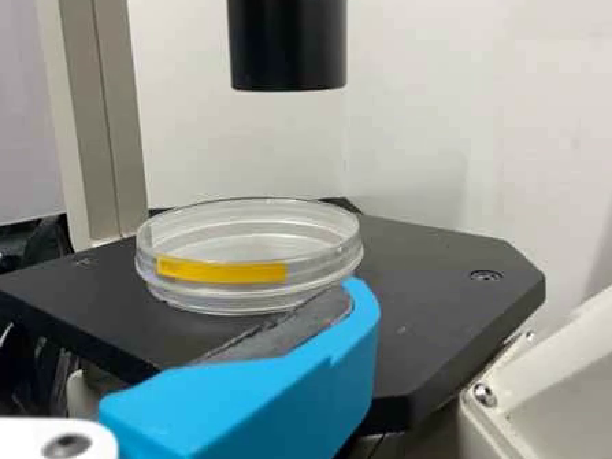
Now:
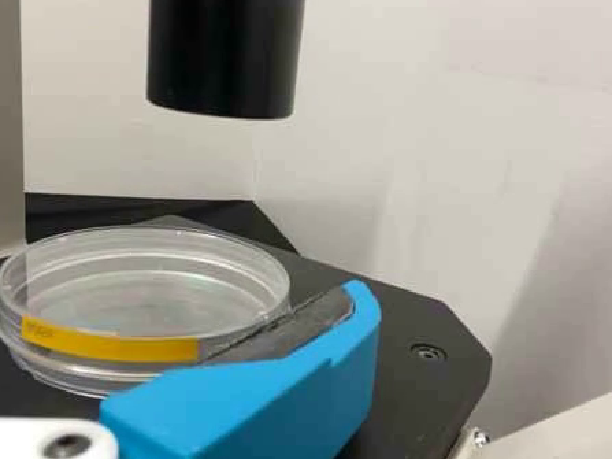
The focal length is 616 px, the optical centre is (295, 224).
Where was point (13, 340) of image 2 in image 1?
[151, 277]
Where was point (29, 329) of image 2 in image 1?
[163, 266]
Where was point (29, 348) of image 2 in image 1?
[166, 279]
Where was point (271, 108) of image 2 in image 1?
[328, 79]
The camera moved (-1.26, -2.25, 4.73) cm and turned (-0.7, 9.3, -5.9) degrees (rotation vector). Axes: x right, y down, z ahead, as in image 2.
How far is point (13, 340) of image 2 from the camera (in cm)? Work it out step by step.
Same point in image 1: (151, 277)
Lens distortion: small
With the camera's turn undone = (151, 277) rotated by (0.7, -9.3, 5.9) degrees = (36, 251)
Disparity in y = 251 - 340 = -89 px
Pixels from centre = 251 - 224 = 27 px
Depth = (focal length * move down - pixels from centre * move ahead) / disparity = (616 * (-2.25) - 27 * 4.73) / (-89) = (-1386 - 127.71) / (-89) = -1513.71 / (-89) = 17.0 cm
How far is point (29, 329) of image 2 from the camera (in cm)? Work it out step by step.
Same point in image 1: (163, 266)
Lens distortion: small
With the camera's turn undone = (163, 266) rotated by (0.7, -9.3, 5.9) degrees = (50, 241)
Disparity in y = 241 - 329 = -88 px
Pixels from centre = 241 - 224 = 17 px
Depth = (focal length * move down - pixels from centre * move ahead) / disparity = (616 * (-2.25) - 17 * 4.73) / (-88) = (-1386 - 80.41) / (-88) = -1466.41 / (-88) = 16.7 cm
